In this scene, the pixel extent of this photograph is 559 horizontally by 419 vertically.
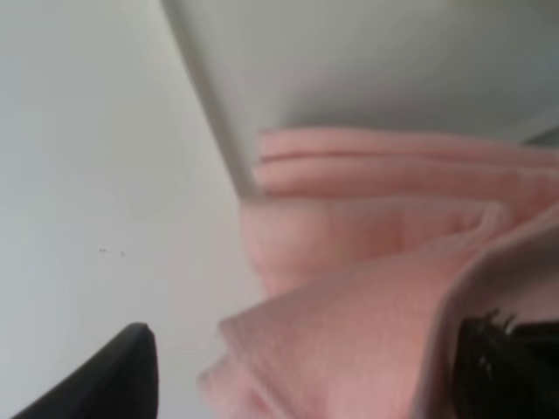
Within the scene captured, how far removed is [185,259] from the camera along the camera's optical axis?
0.831ft

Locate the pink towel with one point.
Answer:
(367, 306)

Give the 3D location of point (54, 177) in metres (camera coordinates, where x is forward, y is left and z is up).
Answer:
(0.235, 0.098, 0.013)

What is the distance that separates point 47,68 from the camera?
228mm

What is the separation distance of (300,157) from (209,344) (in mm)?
102

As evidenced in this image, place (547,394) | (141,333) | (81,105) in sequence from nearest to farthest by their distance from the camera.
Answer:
(547,394) → (141,333) → (81,105)

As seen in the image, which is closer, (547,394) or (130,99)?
(547,394)

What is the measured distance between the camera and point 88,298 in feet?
0.81

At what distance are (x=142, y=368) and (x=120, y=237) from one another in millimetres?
151

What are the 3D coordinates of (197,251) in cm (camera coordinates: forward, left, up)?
(25.4, 3.9, -2.2)

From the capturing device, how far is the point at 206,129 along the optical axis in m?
0.25

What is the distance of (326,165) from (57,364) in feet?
0.50

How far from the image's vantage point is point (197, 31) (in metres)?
0.24

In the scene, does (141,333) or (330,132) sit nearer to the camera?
(141,333)

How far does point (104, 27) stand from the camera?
0.23 metres

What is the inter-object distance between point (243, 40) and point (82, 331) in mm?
153

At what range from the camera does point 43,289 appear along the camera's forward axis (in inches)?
9.47

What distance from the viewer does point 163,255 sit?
0.25 m
